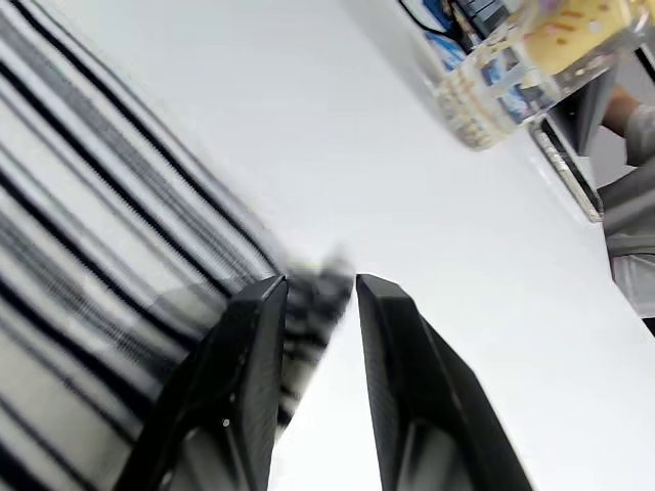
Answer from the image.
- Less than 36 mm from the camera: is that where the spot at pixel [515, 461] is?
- no
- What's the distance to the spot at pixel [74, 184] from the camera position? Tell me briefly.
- 91 mm.
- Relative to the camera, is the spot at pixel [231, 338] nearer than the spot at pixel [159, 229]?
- yes
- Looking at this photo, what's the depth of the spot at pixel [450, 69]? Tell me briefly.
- Maybe 356 mm.
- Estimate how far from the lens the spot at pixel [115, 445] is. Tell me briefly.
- Estimated at 75 mm.
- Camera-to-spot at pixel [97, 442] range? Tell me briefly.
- Roughly 74 mm.
